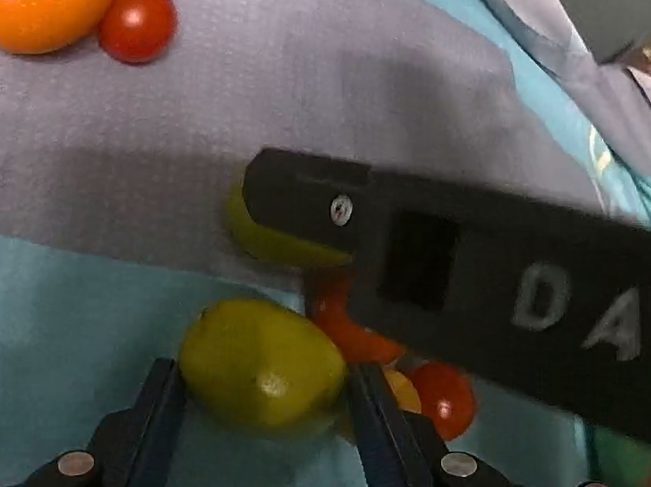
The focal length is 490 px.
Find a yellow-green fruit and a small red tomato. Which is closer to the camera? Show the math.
Yellow-green fruit: at (255, 360), depth ≈ 10.4 cm
Small red tomato: at (141, 22), depth ≈ 13.9 cm
Comparison: 10.4 < 13.9
Answer: yellow-green fruit
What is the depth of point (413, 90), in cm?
21.4
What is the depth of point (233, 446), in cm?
12.5
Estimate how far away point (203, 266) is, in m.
0.142
